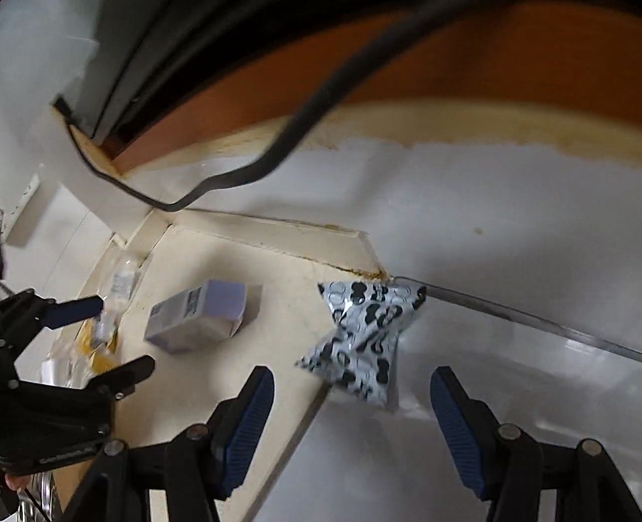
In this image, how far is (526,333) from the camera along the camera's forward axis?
0.413 feet

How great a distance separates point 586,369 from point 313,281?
182mm

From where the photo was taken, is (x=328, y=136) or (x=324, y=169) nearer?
(x=328, y=136)

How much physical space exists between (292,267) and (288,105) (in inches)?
5.79

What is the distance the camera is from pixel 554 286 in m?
0.100

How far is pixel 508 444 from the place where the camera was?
2.28 inches

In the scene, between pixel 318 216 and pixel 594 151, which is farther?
pixel 318 216

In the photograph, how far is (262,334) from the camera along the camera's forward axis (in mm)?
211

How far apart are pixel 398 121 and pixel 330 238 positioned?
0.103m

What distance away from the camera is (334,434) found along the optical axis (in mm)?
145

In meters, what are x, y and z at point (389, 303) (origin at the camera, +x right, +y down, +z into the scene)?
(0.035, 0.021, 0.152)

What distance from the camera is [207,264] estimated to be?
0.304m

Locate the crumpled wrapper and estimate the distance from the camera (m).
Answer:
(366, 342), 0.149 m

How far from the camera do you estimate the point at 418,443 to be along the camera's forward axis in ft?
0.401

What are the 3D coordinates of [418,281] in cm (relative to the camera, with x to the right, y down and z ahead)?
(5.6, 1.2, 16.9)

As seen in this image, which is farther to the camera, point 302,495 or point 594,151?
point 302,495

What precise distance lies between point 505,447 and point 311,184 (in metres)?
0.137

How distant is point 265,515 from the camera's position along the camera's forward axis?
129mm
